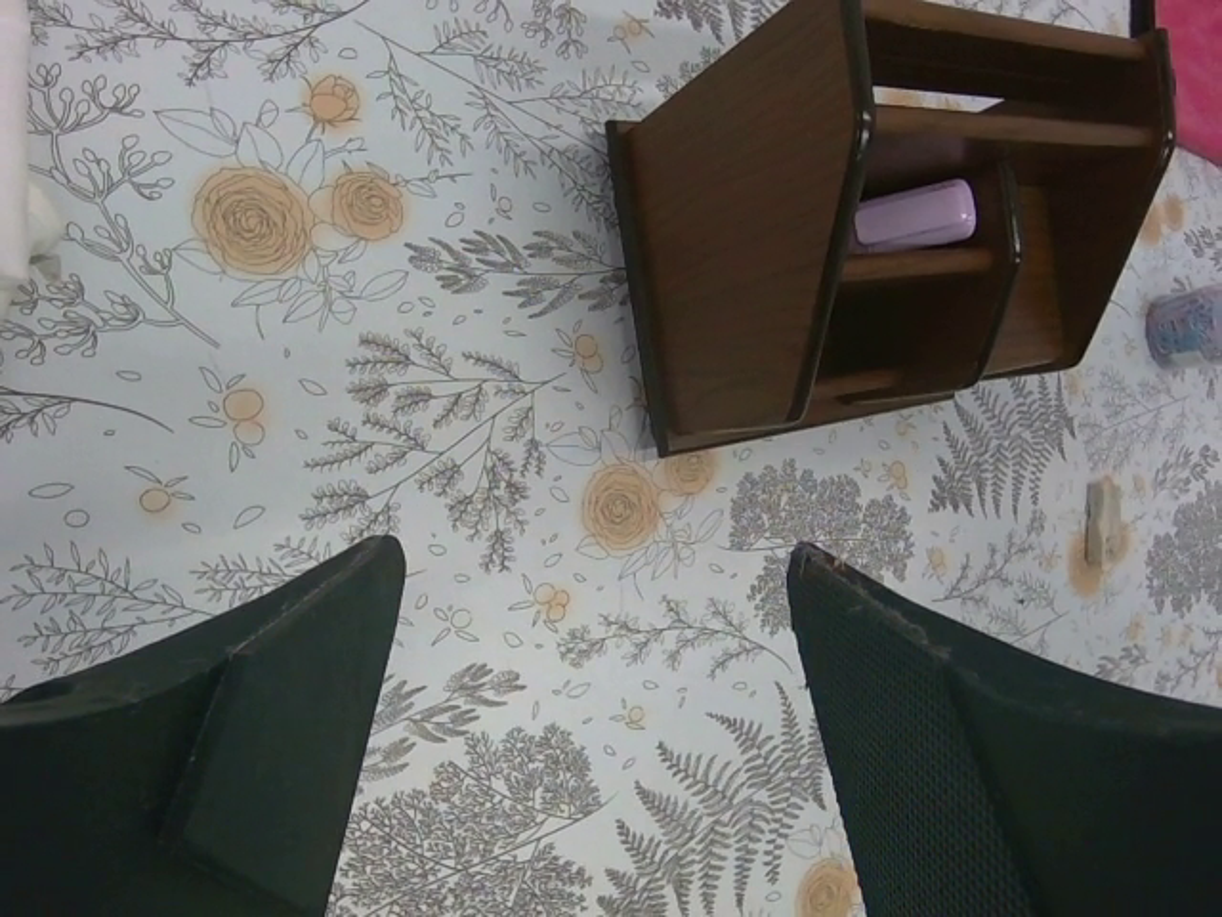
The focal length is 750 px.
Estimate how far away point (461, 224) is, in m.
0.301
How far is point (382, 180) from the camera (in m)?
0.286
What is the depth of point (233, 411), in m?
0.260
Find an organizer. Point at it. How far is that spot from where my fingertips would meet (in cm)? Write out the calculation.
Where the fingertips would meet: pixel (589, 556), depth ≈ 14.9 cm
Organizer: pixel (770, 329), depth ≈ 26.2 cm
Forward = object depth - fingertip depth = 26.2 - 14.9 = 11.3 cm
Right of the fingertips ≈ 6.2 cm
Down from the fingertips ≈ -6.5 cm
Distance = √(forward² + right² + down²) = √(11.3² + 6.2² + (-6.5)²) = 14.4 cm
